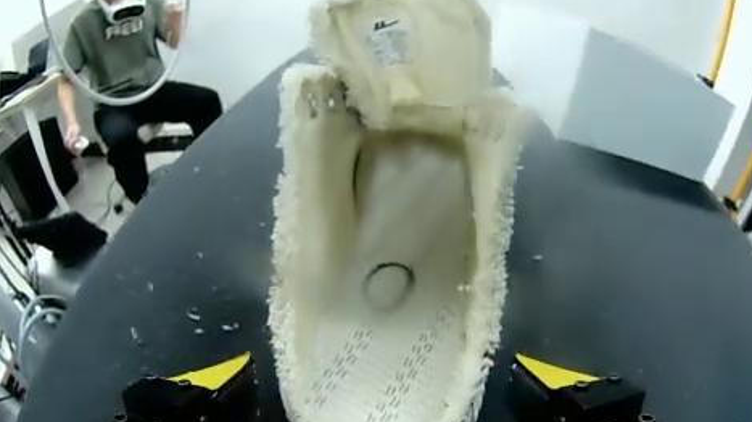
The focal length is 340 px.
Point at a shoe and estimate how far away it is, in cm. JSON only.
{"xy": [388, 281], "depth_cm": 15.9}
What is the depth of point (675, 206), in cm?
28.1
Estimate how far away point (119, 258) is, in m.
0.171
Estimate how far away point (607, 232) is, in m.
0.231
